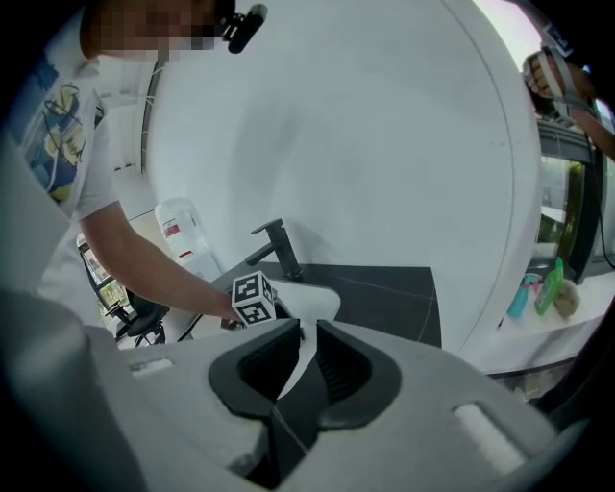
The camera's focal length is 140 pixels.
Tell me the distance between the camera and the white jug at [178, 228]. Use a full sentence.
The white jug at [178, 228] sits 0.805 meters from the camera.

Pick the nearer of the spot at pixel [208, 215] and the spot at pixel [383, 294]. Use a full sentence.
The nearer to the camera, of the spot at pixel [208, 215] and the spot at pixel [383, 294], is the spot at pixel [383, 294].

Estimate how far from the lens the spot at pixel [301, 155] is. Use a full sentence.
In this image, the depth of the spot at pixel [301, 155] is roughly 0.353 meters.

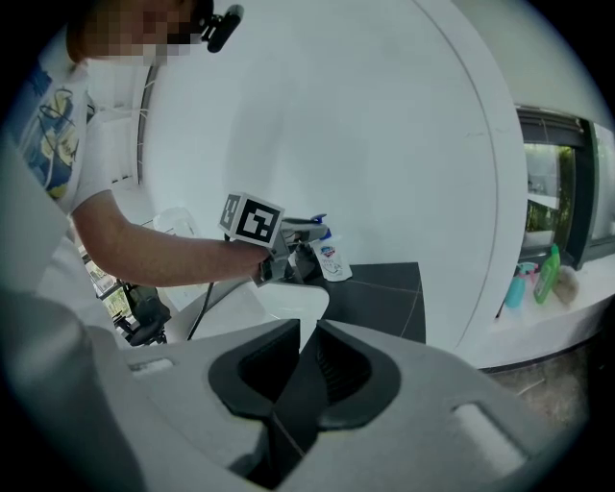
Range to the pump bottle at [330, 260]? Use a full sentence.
The depth of the pump bottle at [330, 260] is 0.342 meters.

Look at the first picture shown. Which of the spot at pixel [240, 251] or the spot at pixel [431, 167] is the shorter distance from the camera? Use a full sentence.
In the comparison between the spot at pixel [240, 251] and the spot at pixel [431, 167], the closer to the camera is the spot at pixel [431, 167].

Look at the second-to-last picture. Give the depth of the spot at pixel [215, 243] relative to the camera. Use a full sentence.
The photo places the spot at pixel [215, 243] at a depth of 0.863 meters.

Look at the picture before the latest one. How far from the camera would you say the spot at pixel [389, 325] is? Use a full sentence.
The distance between the lens and the spot at pixel [389, 325] is 0.210 meters.

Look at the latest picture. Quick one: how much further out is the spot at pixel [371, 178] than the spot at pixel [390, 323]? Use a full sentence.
The range offset of the spot at pixel [371, 178] beyond the spot at pixel [390, 323] is 0.094 meters.

